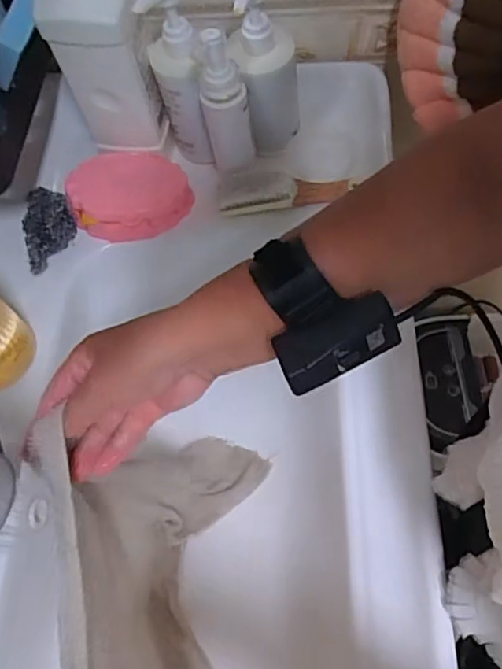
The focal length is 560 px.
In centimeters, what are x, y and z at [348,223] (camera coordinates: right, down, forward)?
(6.0, -6.8, 33.2)

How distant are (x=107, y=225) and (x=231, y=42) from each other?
22.3cm

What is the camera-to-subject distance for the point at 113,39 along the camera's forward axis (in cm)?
48.3

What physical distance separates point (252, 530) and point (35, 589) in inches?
7.96

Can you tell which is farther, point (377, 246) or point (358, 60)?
point (358, 60)

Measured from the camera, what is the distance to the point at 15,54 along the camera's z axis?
0.535 metres

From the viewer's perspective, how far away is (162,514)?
1.954 ft

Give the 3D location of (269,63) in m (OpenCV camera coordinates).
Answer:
(0.020, -0.264, 0.527)

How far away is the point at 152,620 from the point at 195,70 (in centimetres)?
51.7

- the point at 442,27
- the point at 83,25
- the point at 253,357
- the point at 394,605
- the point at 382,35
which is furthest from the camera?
the point at 382,35

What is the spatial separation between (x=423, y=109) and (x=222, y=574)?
54.7 cm

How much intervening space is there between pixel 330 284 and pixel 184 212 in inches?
13.40

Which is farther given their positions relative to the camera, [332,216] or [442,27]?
[442,27]

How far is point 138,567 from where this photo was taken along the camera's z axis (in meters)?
0.571

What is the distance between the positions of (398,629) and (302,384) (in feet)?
0.756

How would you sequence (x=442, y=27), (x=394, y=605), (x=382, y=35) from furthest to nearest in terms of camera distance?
(x=382, y=35)
(x=442, y=27)
(x=394, y=605)

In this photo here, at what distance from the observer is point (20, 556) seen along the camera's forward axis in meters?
0.525

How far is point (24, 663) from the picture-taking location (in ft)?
1.608

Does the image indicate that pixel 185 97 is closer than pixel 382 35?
Yes

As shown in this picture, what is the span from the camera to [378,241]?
0.322 m

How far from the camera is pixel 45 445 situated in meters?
0.371

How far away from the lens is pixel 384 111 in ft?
1.994

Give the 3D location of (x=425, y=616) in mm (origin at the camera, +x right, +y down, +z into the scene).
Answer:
(129, 204, 410)
